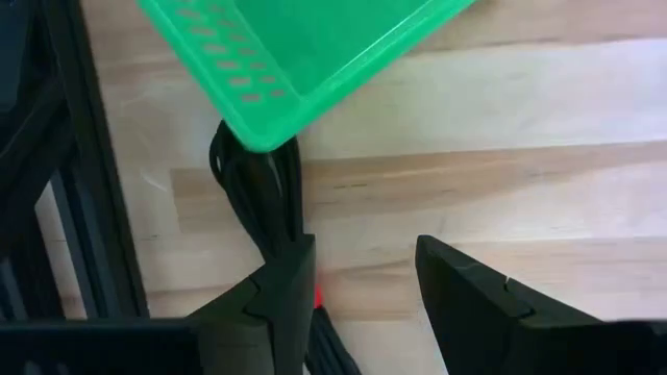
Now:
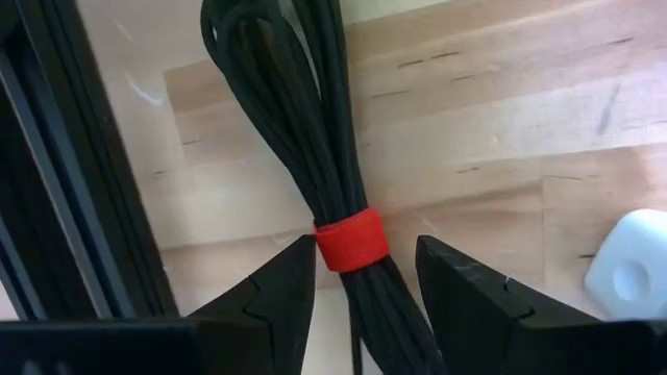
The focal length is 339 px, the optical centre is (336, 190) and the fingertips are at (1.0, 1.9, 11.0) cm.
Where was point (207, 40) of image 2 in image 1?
[212, 164]
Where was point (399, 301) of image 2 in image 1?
[334, 343]
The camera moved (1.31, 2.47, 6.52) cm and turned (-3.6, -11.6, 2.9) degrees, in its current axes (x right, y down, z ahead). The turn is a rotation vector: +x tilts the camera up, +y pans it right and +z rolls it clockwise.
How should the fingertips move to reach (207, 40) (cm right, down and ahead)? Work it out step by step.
Match in image 1: (212, 164)
Lens distortion: small
With the camera's turn undone = (212, 164) rotated by (3.6, 11.6, -2.9) degrees = (283, 149)
Shift in y = 149 - 40 = 109 px
Pixels from centre = 149 - 190 = -41 px
Depth = (focal length * move down - pixels from centre * move ahead) / shift = (339 * 2.47 - (-41) * 6.52) / 109 = (837.33 - (-267.32)) / 109 = 1104.65 / 109 = 10.1 cm
Right of the camera = (x - centre x) * depth / focal length = (207 - 336) * 10.1 / 339 = -3.8 cm
Down from the camera = (y - centre y) * depth / focal length = (40 - 190) * 10.1 / 339 = -4.5 cm
Offset = (right, down, depth) - fingertips = (-3.8, -4.5, 10.1) - (1.0, 1.9, 11.0) = (-4.8, -6.4, -0.9) cm
Between the fingers? no
